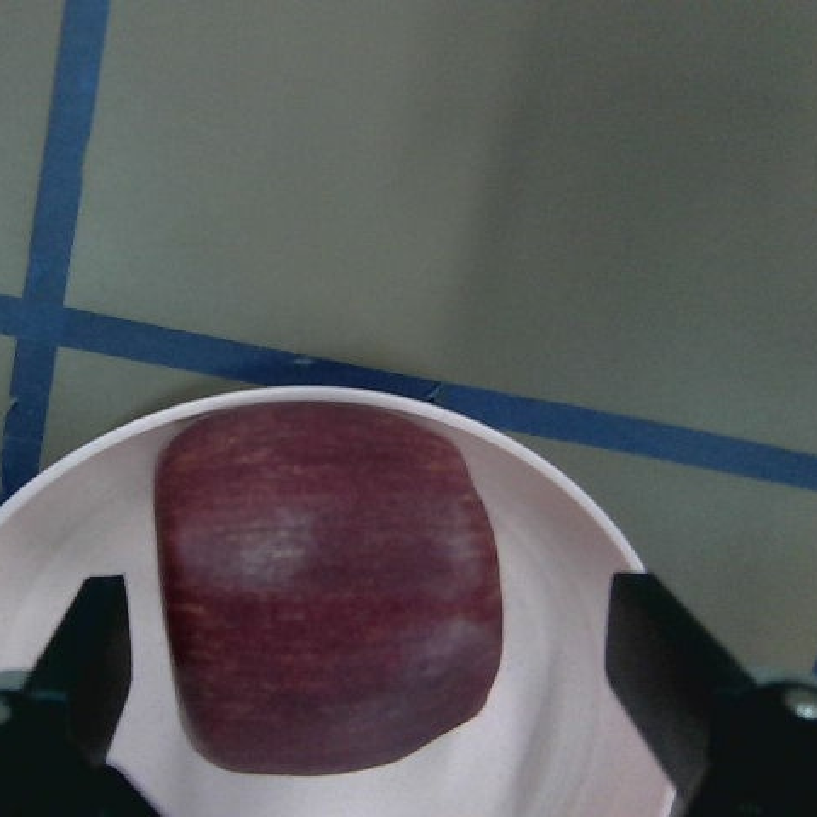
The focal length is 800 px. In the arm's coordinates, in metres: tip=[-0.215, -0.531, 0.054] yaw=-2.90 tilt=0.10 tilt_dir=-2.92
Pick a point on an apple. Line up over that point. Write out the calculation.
Apple: at (331, 562)
Going straight down, the gripper lands at: (365, 598)
Offset right in the image ~ -0.009 m
Offset up in the image ~ 0.018 m
Image right, in the arm's axes = (cos(yaw), sin(yaw)) = (cos(-2.90), sin(-2.90)) = (-0.971, -0.239)
Image up, in the arm's axes = (-sin(yaw), cos(yaw)) = (0.239, -0.971)
Move = offset right * image right + offset up * image up = -0.009 * (-0.971, -0.239) + 0.018 * (0.239, -0.971) = (0.013, -0.015) m
Target = tip + move = (-0.215, -0.531) + (0.013, -0.015) = (-0.202, -0.546) m
Length of the move = sqrt(0.013**2 + (-0.015)**2) = 0.01985 m
Already lined up (within 0.02 m)? 0.01985 < 0.02, so yes
